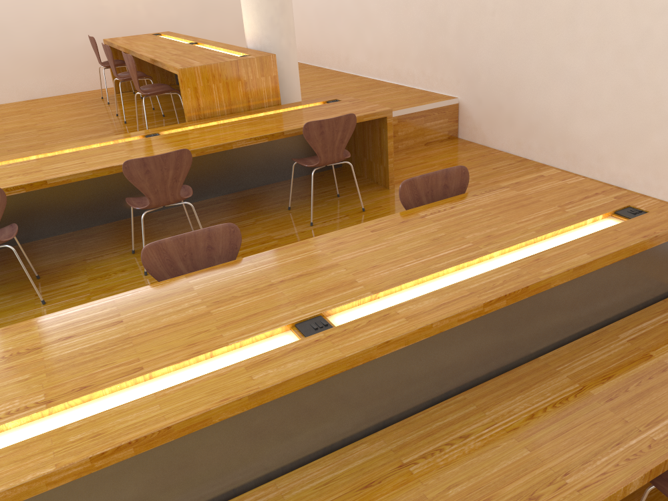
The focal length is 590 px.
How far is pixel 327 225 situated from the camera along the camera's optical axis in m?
3.97

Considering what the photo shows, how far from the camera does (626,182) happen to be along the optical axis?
4166 millimetres

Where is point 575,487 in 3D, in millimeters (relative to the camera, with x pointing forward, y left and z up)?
(1558, -634, -624)

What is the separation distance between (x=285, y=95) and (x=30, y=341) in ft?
12.2

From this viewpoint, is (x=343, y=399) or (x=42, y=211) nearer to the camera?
(x=343, y=399)

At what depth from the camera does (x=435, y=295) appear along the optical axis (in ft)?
6.17

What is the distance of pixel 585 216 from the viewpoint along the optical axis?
2.34 metres

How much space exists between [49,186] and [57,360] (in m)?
1.94

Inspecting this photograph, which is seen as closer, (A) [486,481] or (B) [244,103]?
(A) [486,481]

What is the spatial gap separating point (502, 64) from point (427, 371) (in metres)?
3.78

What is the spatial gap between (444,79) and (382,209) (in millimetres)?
2079

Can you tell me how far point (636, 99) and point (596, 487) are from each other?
3162mm

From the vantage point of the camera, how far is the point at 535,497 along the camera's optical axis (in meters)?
1.54

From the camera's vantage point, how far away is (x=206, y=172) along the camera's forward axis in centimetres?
451

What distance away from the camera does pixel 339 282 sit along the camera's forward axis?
201 centimetres

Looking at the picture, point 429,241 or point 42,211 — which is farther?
point 42,211

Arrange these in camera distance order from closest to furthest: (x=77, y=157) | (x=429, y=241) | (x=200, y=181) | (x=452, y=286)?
(x=452, y=286), (x=429, y=241), (x=77, y=157), (x=200, y=181)

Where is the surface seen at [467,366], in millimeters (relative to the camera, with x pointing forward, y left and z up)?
(1916, -431, -375)

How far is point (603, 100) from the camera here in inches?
163

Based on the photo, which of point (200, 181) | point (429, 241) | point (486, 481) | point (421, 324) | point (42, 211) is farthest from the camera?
point (200, 181)

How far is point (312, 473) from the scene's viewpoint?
5.45ft

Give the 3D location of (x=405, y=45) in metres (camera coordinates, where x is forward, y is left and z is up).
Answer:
(5.99, -0.72, 2.07)

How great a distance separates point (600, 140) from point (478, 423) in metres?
3.16
